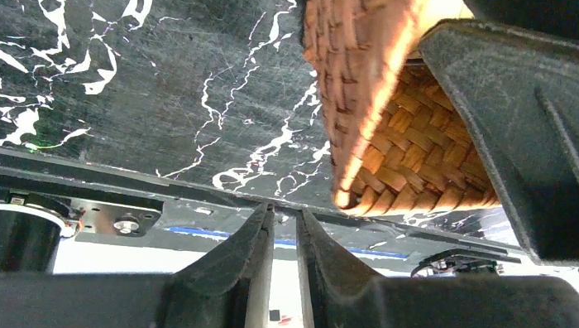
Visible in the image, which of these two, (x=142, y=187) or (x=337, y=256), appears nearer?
(x=337, y=256)

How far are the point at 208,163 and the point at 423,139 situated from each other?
14.9 cm

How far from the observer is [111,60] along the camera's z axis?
159mm

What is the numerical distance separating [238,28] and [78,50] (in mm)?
69

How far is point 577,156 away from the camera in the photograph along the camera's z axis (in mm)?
90

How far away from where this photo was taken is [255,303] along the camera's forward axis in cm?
7.8

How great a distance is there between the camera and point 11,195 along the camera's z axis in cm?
24.1

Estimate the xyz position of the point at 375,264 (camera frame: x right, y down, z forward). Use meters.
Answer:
(0.131, 0.152, 0.537)

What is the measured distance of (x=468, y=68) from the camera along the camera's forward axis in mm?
101

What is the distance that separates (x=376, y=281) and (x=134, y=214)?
306mm

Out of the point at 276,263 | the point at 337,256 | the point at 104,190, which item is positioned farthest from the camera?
the point at 276,263

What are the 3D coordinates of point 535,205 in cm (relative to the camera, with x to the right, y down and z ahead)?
(7.6, 1.3, 10.9)

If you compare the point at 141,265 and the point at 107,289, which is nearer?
the point at 107,289

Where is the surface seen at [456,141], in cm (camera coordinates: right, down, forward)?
(6.5, -0.9, 13.8)

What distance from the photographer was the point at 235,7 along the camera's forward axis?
14.1 cm

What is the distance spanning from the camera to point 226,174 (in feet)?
0.849

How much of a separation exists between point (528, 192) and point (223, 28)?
0.127m

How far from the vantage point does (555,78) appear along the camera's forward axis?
0.286 feet

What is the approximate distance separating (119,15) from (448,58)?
4.79 inches

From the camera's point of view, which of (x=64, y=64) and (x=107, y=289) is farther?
(x=64, y=64)

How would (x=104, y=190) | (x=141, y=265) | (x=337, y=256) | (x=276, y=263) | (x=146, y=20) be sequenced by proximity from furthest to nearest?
(x=276, y=263)
(x=141, y=265)
(x=104, y=190)
(x=146, y=20)
(x=337, y=256)

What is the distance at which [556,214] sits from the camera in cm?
10.7

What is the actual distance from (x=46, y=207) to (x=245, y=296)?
0.252 m
